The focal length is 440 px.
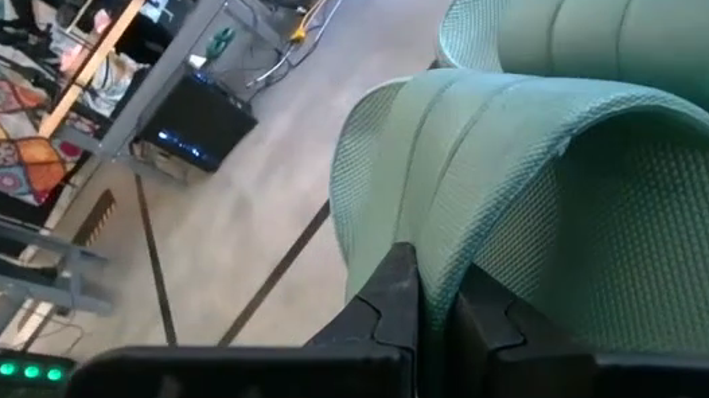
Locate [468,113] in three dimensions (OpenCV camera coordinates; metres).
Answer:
(0.028, -0.021, 0.106)

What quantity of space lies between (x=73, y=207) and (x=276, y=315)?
344.9 cm

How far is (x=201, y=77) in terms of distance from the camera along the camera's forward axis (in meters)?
2.456

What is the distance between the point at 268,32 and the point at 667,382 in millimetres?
2988

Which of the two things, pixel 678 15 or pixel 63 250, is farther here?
pixel 63 250

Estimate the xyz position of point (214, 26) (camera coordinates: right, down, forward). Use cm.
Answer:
(-94.6, -117.5, 297.4)

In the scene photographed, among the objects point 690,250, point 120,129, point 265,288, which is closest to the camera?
point 690,250

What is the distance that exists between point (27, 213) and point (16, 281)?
148.1cm

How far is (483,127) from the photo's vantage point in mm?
98

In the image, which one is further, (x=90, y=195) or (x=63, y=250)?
(x=90, y=195)

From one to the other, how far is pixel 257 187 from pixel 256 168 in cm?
14.3

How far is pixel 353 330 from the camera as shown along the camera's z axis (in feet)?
0.212

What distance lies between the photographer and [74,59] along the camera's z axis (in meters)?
2.485

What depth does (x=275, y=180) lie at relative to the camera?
2.226 metres

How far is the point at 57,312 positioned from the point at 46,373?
397 millimetres

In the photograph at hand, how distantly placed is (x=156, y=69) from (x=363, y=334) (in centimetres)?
291.5

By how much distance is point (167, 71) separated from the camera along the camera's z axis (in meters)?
2.659

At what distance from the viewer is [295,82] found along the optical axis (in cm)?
252.6

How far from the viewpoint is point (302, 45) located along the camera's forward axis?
8.703ft

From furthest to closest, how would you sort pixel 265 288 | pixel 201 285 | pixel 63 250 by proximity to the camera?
pixel 63 250 > pixel 201 285 > pixel 265 288

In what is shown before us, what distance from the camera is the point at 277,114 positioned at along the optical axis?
2.493 m

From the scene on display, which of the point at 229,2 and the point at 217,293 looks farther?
the point at 229,2

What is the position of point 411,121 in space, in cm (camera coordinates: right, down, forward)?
(1.8, -2.4, 13.6)
